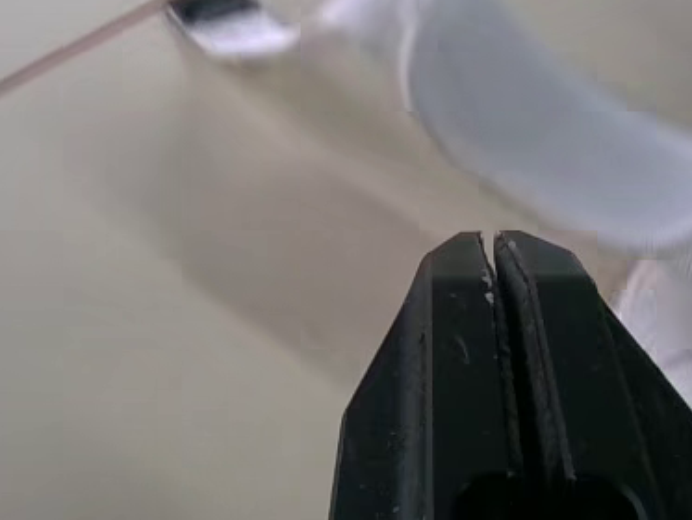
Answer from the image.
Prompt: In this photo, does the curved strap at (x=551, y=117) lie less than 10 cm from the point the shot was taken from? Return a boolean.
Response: false

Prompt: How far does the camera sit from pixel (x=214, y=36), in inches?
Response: 8.5

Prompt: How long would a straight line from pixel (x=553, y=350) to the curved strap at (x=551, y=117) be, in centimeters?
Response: 8.8

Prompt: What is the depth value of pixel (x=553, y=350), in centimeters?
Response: 6.6

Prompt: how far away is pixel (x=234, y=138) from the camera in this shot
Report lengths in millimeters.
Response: 199

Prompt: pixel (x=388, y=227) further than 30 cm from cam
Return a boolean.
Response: false

